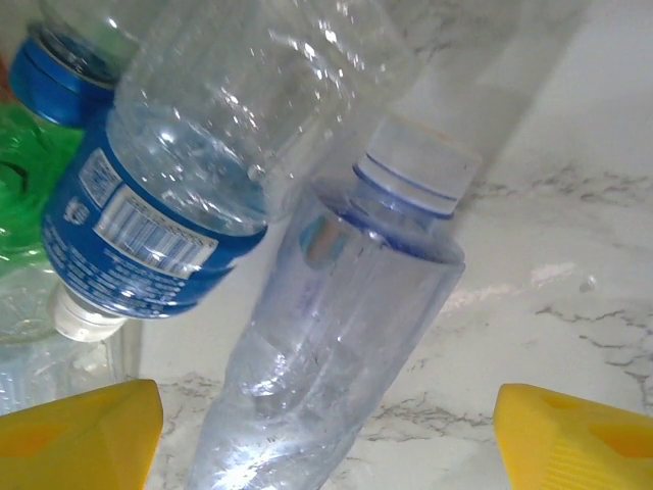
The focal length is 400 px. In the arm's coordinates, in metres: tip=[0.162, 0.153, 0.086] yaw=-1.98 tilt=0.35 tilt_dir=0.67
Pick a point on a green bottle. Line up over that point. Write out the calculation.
Green bottle: at (19, 168)
Going straight down, the gripper lands at: (385, 292)
Gap right in the picture ≈ -0.125 m
Gap up in the picture ≈ 0.048 m
Picture right, in the arm's axes = (cos(yaw), sin(yaw)) = (cos(-1.98), sin(-1.98)) = (-0.398, -0.917)
Picture up, in the arm's axes = (-sin(yaw), cos(yaw)) = (0.917, -0.398)
Move = gap right · picture right + gap up · picture up = -0.125 · (-0.398, -0.917) + 0.048 · (0.917, -0.398) = (0.094, 0.096) m
Target = tip + move = (0.162, 0.153) + (0.094, 0.096) = (0.256, 0.249) m
Length of the move = √(0.094² + 0.096²) = 0.134 m
Already lined up (within 0.02 m)? 0.134 ≥ 0.02, so no
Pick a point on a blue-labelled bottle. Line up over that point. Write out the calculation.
Blue-labelled bottle: at (154, 230)
Going straight down, the gripper lands at: (385, 292)
Gap right in the picture ≈ -0.054 m
Gap up in the picture ≈ 0.034 m
Picture right, in the arm's axes = (cos(yaw), sin(yaw)) = (cos(-1.98), sin(-1.98)) = (-0.398, -0.917)
Picture up, in the arm's axes = (-sin(yaw), cos(yaw)) = (0.917, -0.398)
Move = gap right · picture right + gap up · picture up = -0.054 · (-0.398, -0.917) + 0.034 · (0.917, -0.398) = (0.053, 0.036) m
Target = tip + move = (0.162, 0.153) + (0.053, 0.036) = (0.215, 0.189) m
Length of the move = √(0.053² + 0.036²) = 0.064 m
Already lined up (within 0.02 m)? 0.064 ≥ 0.02, so no
